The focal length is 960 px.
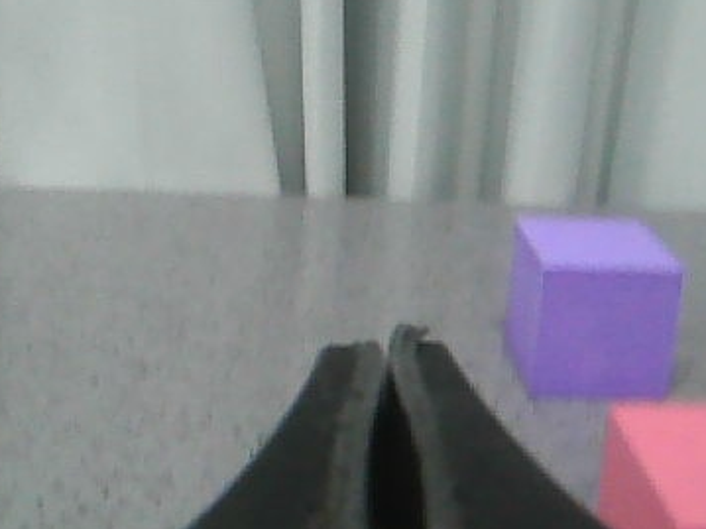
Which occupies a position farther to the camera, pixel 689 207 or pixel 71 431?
pixel 689 207

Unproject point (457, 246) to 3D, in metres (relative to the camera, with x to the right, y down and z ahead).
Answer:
(0.065, -0.011, 0.597)

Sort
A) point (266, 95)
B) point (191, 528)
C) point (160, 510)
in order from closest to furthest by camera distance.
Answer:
point (191, 528), point (160, 510), point (266, 95)

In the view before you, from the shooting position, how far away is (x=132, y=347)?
0.453m

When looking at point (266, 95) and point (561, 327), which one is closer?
point (561, 327)

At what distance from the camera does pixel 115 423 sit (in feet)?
1.287

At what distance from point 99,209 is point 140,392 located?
245 mm

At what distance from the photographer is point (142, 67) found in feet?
2.113

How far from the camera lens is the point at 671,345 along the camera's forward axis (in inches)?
16.46

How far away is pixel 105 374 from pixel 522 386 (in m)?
0.183

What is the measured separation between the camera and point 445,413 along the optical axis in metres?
0.099

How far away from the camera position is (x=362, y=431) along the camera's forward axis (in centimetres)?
9.6

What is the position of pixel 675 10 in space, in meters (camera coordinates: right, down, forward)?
(0.223, -0.175, 0.650)

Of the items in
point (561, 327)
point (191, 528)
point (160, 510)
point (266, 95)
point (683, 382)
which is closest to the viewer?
point (191, 528)

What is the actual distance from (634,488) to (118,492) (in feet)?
0.582

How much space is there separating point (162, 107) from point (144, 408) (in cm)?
30.4

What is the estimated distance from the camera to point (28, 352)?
44.3 centimetres

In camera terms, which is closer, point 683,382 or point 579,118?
point 683,382

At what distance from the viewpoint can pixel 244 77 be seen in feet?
2.126

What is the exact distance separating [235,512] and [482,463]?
2.3cm

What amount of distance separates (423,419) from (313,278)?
44.1 cm

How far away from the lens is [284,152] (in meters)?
0.681

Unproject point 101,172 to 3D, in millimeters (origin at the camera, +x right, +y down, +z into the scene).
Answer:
(-174, -64, 671)
